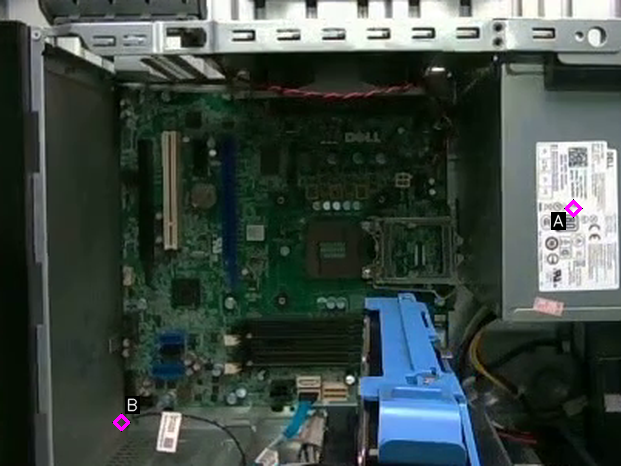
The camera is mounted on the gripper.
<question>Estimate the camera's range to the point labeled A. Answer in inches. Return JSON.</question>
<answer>{"estimate_in": 12.0}</answer>
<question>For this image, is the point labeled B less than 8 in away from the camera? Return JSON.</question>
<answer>{"estimate": false}</answer>
